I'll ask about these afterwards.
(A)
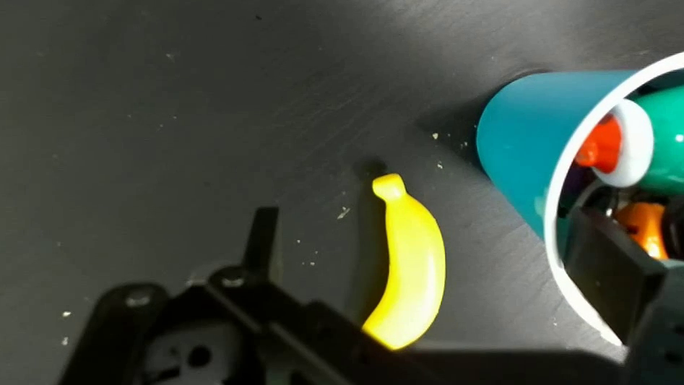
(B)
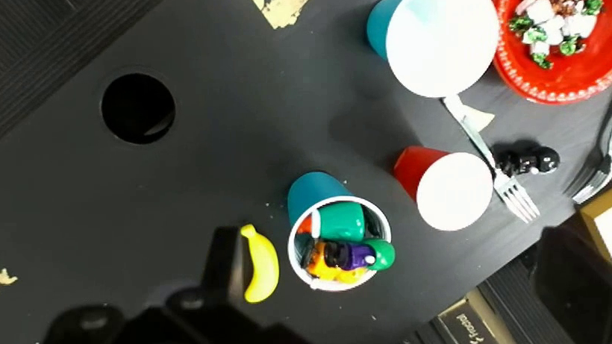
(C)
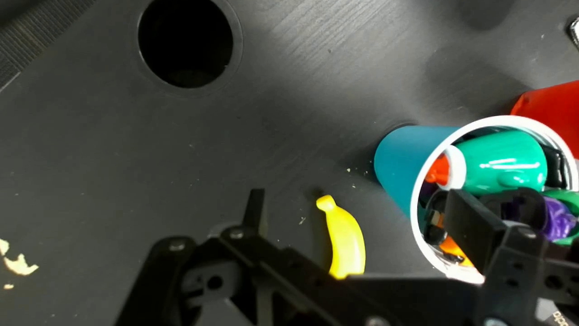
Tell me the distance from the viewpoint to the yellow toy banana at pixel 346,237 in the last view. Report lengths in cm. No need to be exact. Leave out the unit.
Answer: 29
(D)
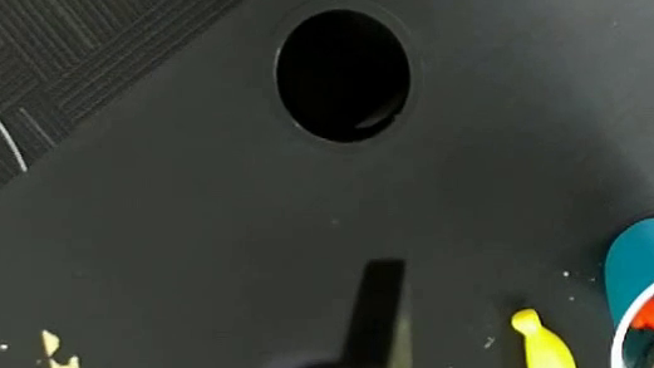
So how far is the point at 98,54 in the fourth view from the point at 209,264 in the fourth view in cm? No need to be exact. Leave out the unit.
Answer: 80
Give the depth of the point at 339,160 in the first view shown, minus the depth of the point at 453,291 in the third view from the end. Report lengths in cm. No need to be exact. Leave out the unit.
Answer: -44
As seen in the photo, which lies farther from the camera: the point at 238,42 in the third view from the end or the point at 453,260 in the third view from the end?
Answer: point at 453,260 in the third view from the end
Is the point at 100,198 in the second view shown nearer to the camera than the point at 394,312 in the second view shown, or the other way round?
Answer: point at 100,198 in the second view shown
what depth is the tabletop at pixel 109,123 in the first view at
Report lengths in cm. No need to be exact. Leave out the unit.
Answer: 26
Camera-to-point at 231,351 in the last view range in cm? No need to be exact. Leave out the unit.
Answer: 57
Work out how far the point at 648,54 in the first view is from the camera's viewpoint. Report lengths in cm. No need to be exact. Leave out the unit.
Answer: 27
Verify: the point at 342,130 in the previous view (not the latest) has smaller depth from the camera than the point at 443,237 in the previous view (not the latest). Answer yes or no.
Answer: no
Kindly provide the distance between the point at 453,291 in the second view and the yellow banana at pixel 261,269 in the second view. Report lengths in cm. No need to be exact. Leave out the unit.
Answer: 26
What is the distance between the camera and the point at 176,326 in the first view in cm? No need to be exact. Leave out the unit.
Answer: 11
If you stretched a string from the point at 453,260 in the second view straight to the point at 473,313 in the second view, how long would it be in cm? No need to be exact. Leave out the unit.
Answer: 17
